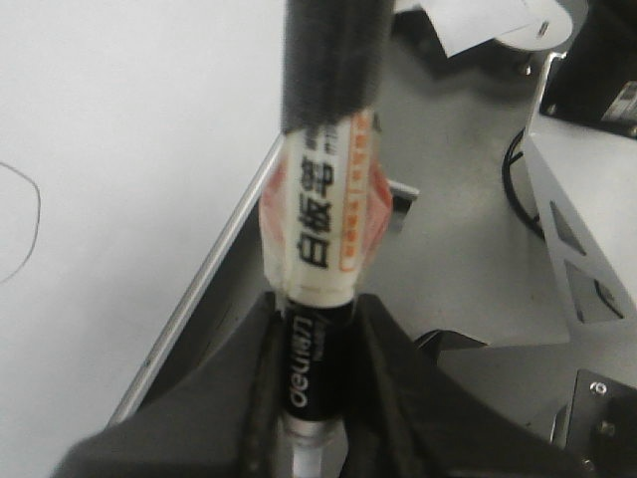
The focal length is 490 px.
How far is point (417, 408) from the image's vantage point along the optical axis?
0.225 feet

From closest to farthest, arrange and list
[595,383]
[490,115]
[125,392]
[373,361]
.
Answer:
[373,361] → [595,383] → [125,392] → [490,115]

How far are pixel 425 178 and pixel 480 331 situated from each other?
0.446 metres

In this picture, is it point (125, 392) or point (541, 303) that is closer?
point (125, 392)

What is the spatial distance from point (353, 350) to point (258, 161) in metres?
0.439

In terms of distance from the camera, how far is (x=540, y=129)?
45.4 centimetres

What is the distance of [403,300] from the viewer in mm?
1198

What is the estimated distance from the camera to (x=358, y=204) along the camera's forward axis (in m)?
0.089

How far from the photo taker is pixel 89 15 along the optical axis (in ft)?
1.209

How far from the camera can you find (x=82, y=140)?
1.218ft

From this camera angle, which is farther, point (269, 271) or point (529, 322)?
point (529, 322)

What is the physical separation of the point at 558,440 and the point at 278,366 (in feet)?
1.490

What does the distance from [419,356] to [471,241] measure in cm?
125.3

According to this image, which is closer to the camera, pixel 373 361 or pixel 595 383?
pixel 373 361

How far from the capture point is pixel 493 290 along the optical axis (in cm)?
121.2

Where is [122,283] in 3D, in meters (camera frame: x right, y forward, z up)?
(-0.164, 0.409, -0.055)

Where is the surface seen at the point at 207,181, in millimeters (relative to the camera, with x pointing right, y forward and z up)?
(-108, 472, 34)

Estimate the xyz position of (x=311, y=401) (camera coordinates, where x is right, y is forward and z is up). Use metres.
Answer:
(-0.002, 0.105, -0.039)

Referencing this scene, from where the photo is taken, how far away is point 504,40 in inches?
58.54

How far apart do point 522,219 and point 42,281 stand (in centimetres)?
121.2

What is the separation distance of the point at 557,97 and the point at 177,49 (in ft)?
1.127

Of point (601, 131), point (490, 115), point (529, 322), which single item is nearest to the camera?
point (601, 131)

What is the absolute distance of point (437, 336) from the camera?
102.0 cm
